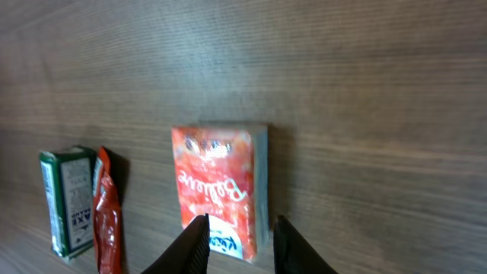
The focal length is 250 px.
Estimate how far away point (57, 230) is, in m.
0.214
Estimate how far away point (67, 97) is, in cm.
22.7
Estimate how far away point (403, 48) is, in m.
0.107
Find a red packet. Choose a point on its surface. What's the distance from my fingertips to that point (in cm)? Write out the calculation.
Where the fingertips would meet: pixel (240, 226), depth ≈ 9.5 cm
Red packet: pixel (221, 153), depth ≈ 12.2 cm
Ahead = object depth - fingertip depth = 12.2 - 9.5 = 2.7 cm
Right of the fingertips ≈ -1.0 cm
Down from the fingertips ≈ -2.6 cm
Straight-line distance = √(ahead² + right² + down²) = √(2.7² + (-1.0)² + (-2.6)²) = 3.9 cm
